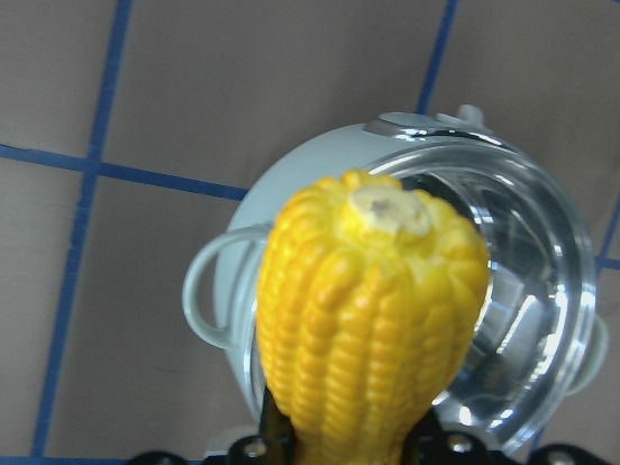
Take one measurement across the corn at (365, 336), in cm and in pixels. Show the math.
True size ≈ 4.8 cm
Opposite edges: (258, 302), (459, 367)
Size in the image = √((459 − 258)² + (367 − 302)²) = 211 px
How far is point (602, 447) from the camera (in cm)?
55.7
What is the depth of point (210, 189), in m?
0.391
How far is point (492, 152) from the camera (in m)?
0.302
